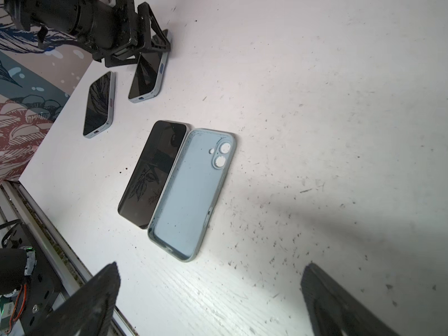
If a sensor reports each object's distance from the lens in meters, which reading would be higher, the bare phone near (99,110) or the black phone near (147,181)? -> The bare phone.
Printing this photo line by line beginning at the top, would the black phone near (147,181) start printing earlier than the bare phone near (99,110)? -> No.
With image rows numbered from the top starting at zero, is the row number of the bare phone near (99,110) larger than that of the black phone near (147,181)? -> No.
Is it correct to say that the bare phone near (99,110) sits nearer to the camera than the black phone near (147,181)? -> No.
